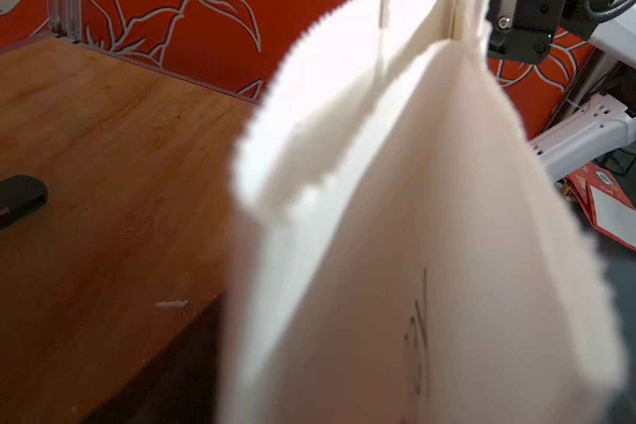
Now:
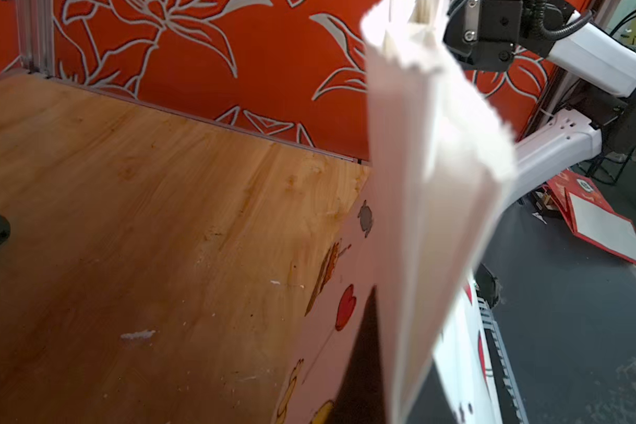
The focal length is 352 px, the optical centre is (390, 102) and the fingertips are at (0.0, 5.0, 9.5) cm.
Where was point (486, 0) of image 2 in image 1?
out of view
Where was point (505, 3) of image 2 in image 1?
out of view
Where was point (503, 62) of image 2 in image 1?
[538, 54]
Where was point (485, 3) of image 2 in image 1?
out of view
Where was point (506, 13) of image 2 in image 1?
[548, 0]
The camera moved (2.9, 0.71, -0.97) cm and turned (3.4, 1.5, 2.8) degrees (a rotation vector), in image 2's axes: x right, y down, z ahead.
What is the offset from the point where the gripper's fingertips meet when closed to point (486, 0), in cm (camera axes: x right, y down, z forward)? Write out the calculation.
Match in image 1: out of view, so can't triangulate
Estimated depth: about 25.5 cm
Right of the camera: about 6.9 cm
Down from the camera: about -6.9 cm
From the fingertips = (right, down, depth) - fingertips = (6.9, -6.9, 25.5) - (0.0, 5.0, 9.5) = (6.9, -11.9, 16.0) cm
If I closed now, would that point be between the fingertips? no
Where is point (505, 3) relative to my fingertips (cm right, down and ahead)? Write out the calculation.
Match in image 1: out of view, so can't triangulate
Estimated depth: about 25.5 cm
Right of the camera: about 8.3 cm
Down from the camera: about -6.7 cm
From the fingertips = (right, down, depth) - fingertips = (8.3, -6.7, 25.5) - (0.0, 5.0, 9.5) = (8.3, -11.7, 16.0) cm
If I closed now, would that point be between the fingertips? no
